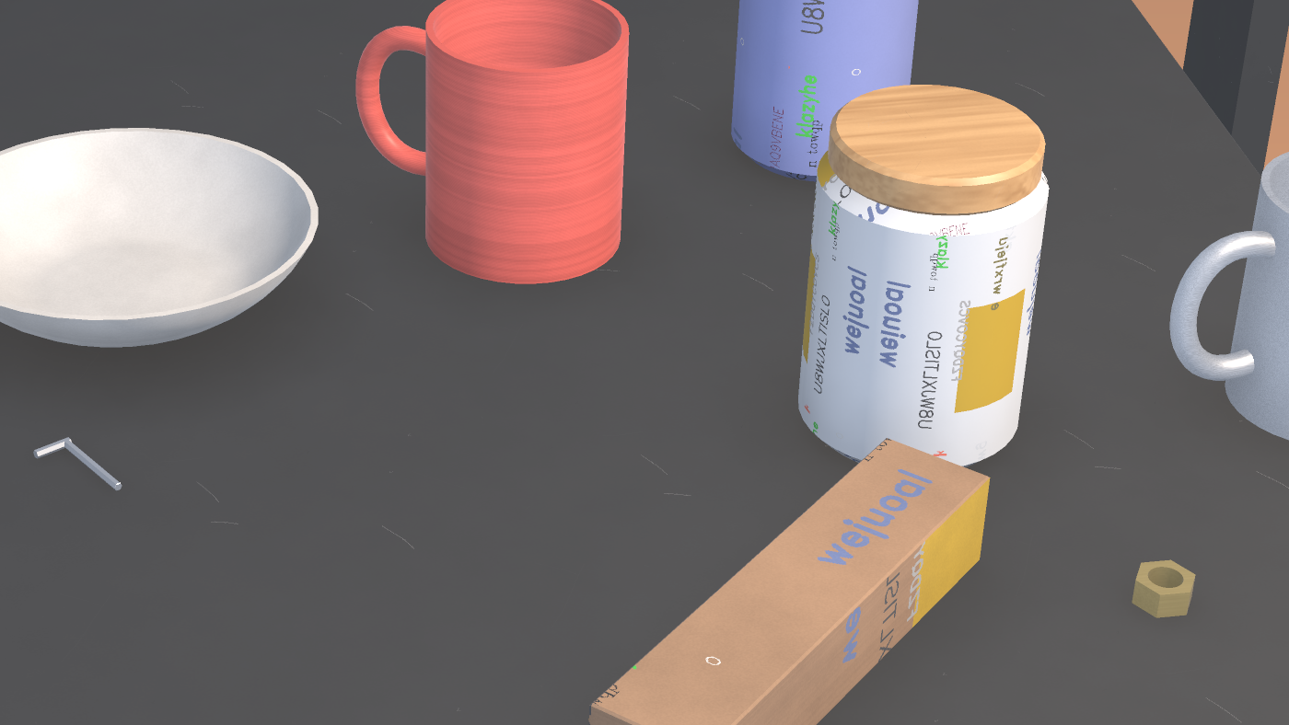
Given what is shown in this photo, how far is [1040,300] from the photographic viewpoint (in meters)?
1.176

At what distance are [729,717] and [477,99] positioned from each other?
13.50 inches

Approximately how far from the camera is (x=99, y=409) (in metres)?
1.077

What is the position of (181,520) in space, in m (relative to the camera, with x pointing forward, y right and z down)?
(1.018, -0.165, 0.056)

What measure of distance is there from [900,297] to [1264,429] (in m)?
0.175

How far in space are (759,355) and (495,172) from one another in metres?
0.129

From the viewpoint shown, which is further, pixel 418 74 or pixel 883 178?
pixel 418 74

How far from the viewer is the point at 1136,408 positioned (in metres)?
1.108

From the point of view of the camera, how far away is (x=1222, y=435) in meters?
1.094

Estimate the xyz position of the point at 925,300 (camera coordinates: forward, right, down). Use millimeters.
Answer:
(1016, 100, -22)

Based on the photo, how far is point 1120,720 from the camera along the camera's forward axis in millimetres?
944

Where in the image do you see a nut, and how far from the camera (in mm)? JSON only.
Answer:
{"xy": [1163, 589], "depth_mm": 990}

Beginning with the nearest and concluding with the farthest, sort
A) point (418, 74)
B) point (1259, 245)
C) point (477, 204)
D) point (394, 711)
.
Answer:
1. point (394, 711)
2. point (1259, 245)
3. point (477, 204)
4. point (418, 74)

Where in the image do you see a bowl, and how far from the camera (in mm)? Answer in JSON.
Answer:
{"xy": [144, 234], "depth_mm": 1183}

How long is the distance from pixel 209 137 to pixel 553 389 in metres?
0.201

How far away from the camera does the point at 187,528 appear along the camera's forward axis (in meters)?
1.014

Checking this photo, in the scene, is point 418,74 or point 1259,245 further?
point 418,74

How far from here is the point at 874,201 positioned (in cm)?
101.0

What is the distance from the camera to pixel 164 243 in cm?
117.8
